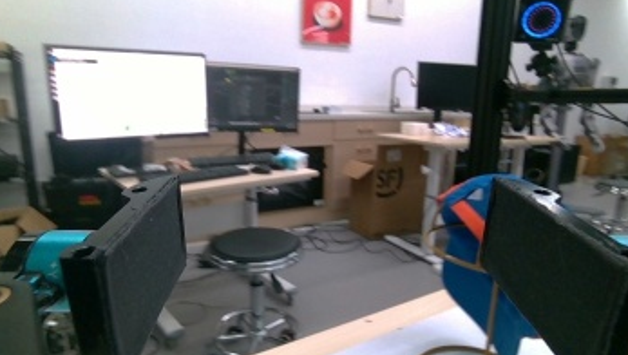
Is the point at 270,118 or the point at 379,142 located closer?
the point at 270,118

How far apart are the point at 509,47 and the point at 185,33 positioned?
7.568ft

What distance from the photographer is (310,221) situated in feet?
9.897

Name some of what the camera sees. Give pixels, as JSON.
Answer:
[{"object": "cap", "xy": [464, 268]}]

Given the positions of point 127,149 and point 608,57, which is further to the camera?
point 608,57

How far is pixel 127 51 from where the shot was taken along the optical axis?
152.3 centimetres

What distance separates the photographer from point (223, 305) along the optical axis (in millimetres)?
1914

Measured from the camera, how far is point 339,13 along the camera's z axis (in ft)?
11.420

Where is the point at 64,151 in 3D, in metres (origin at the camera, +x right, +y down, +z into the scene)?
(-1.668, -0.175, 2.532)

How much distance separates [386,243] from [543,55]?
1.763 metres

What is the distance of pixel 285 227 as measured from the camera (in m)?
2.913

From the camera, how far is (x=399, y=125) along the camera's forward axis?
3.234 metres

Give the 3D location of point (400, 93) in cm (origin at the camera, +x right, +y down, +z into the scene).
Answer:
(83.3, -81.4, 384.9)

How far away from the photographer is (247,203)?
2045 mm

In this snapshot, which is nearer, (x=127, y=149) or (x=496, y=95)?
(x=496, y=95)

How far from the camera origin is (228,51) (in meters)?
3.041

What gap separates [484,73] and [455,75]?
184.7 cm

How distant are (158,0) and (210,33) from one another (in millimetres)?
419
